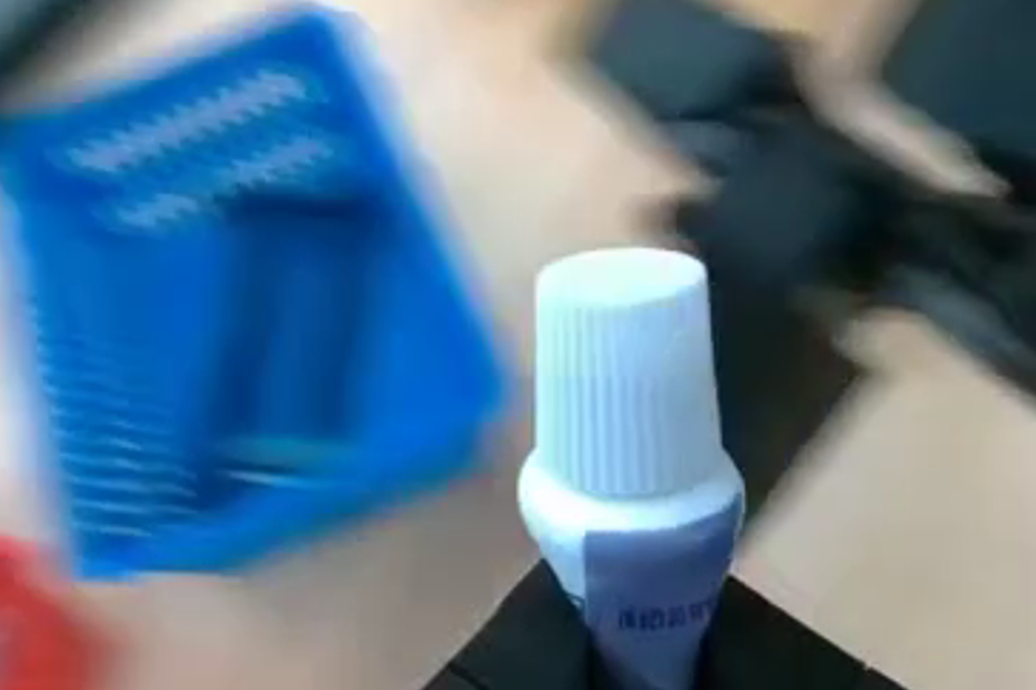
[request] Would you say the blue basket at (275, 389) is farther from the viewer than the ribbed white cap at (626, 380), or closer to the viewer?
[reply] farther
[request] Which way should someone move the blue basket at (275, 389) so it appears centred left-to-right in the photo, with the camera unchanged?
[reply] right
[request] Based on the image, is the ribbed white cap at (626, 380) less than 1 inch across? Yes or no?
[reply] Yes
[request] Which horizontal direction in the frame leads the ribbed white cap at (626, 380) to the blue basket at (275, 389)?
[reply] left
